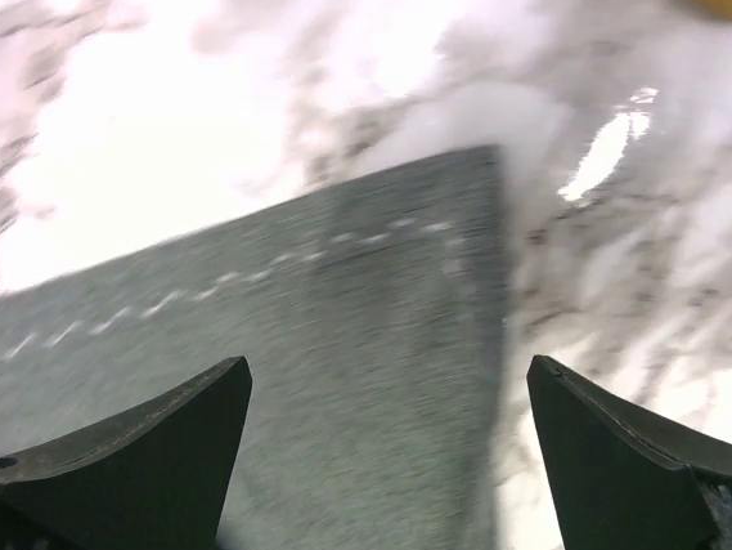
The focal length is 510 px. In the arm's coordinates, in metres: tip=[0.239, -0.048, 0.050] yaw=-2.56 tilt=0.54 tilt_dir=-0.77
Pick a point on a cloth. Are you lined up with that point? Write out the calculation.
Cloth: at (359, 291)
Spot straight below the gripper: (403, 324)
Offset right in the picture ≈ -0.016 m
Offset up in the picture ≈ 0.012 m
Picture right, in the arm's axes = (cos(yaw), sin(yaw)) = (cos(-2.56), sin(-2.56)) = (-0.836, -0.549)
Picture up, in the arm's axes = (-sin(yaw), cos(yaw)) = (0.549, -0.836)
Move = offset right · picture right + offset up · picture up = -0.016 · (-0.836, -0.549) + 0.012 · (0.549, -0.836) = (0.020, -0.001) m
New position = tip + move = (0.239, -0.048) + (0.020, -0.001) = (0.259, -0.049) m
Length of the move = √(0.020² + (-0.001)²) = 0.02002 m
Lined up (within 0.02 m)? 0.02002 ≥ 0.02, so no
